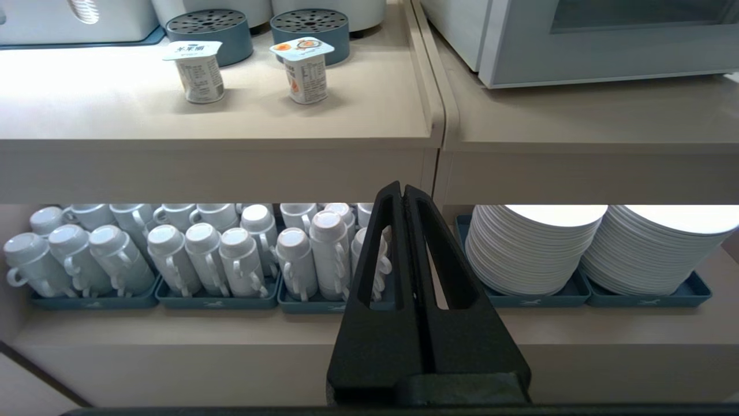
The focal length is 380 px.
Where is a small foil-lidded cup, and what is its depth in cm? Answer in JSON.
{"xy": [301, 52], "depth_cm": 44.8}
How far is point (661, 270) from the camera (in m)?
0.770
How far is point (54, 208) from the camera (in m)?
0.818
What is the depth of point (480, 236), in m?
0.818
